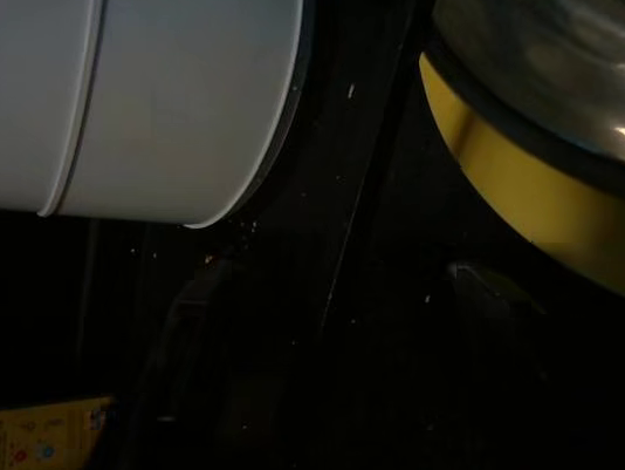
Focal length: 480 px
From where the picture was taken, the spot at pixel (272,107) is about 222mm away.
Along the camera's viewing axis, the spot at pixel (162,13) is 177mm out.
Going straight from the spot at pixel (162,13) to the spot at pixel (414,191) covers 117mm.
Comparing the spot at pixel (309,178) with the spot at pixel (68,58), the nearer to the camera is the spot at pixel (68,58).
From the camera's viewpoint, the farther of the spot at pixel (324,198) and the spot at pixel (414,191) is the spot at pixel (324,198).
